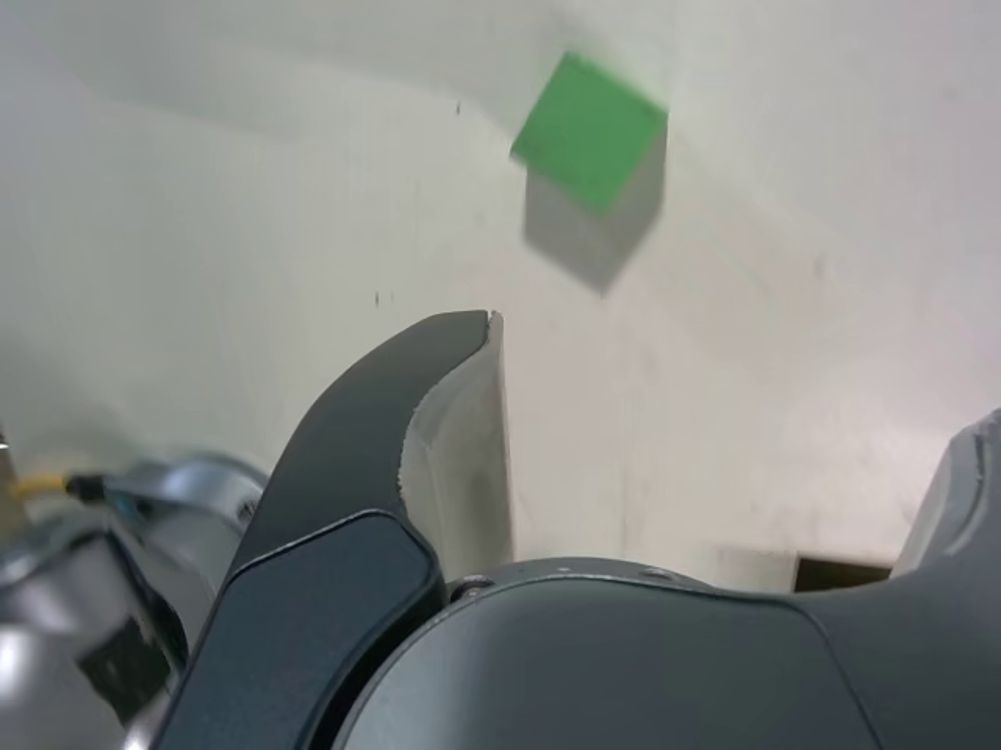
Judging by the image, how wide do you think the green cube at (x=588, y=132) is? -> around 4.0 cm
